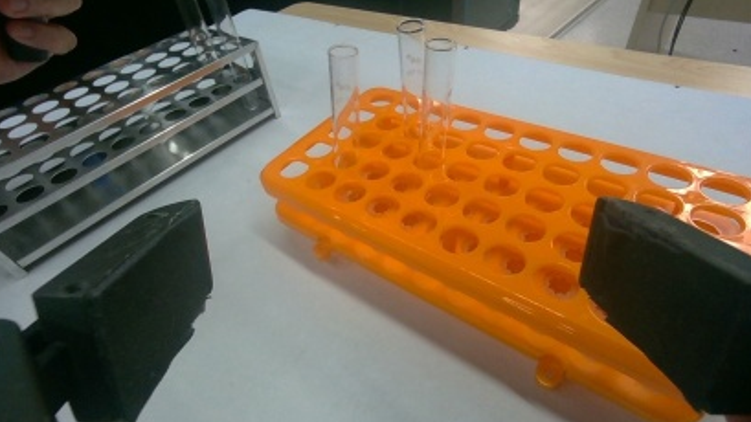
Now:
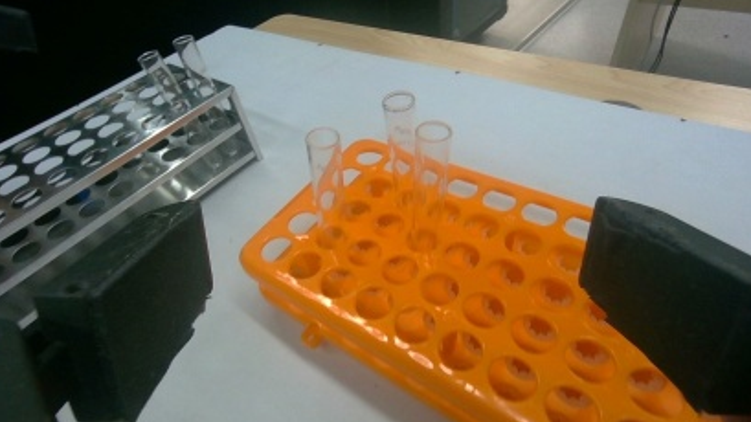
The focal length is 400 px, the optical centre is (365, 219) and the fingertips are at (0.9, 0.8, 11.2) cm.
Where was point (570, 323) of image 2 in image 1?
[558, 220]
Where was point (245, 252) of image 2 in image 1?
[265, 171]
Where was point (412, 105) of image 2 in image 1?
[421, 29]
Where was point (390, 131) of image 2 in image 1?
[402, 68]
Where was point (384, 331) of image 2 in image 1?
[390, 229]
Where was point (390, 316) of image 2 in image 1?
[395, 218]
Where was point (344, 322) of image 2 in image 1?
[354, 221]
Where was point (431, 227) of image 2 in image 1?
[435, 152]
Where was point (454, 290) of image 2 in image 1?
[455, 198]
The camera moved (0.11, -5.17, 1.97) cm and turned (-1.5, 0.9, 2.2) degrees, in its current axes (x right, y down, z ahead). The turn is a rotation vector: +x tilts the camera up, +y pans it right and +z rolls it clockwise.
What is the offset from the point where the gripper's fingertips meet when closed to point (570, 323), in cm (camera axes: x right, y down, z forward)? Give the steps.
Match in image 1: (558, 220)
Lens distortion: small
Corrected for the turn = (558, 220) rotated by (1.5, -0.9, -2.2) degrees = (550, 202)
Disparity in y = 202 - 323 = -121 px
Pixels from centre = 202 - 219 = -17 px
Depth = (focal length * move down - pixels from centre * move ahead) / disparity = (400 * (-5.17) - (-17) * 1.97) / (-121) = (-2068 - (-33.49)) / (-121) = -2034.51 / (-121) = 16.8 cm
Right of the camera = (x - centre x) * depth / focal length = (570 - 365) * 16.8 / 400 = 8.6 cm
Down from the camera = (y - centre y) * depth / focal length = (323 - 219) * 16.8 / 400 = 4.4 cm
Offset = (right, down, depth) - fingertips = (8.6, 4.4, 16.8) - (0.9, 0.8, 11.2) = (7.7, 3.6, 5.6) cm
Would closing now pinch that exact spot? no
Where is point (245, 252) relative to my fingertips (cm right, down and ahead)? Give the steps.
Match in image 1: (265, 171)
Lens distortion: small
Corrected for the turn = (265, 171) rotated by (1.5, -0.9, -2.2) degrees = (256, 164)
Disparity in y = 164 - 252 = -88 px
Pixels from centre = 164 - 219 = -55 px
Depth = (focal length * move down - pixels from centre * move ahead) / disparity = (400 * (-5.17) - (-55) * 1.97) / (-88) = (-2068 - (-108.35)) / (-88) = -1959.65 / (-88) = 22.3 cm
Right of the camera = (x - centre x) * depth / focal length = (245 - 365) * 22.3 / 400 = -6.7 cm
Down from the camera = (y - centre y) * depth / focal length = (252 - 219) * 22.3 / 400 = 1.8 cm
Offset = (right, down, depth) - fingertips = (-6.7, 1.8, 22.3) - (0.9, 0.8, 11.2) = (-7.6, 1.0, 11.1) cm
Would closing now pinch that exact spot? no
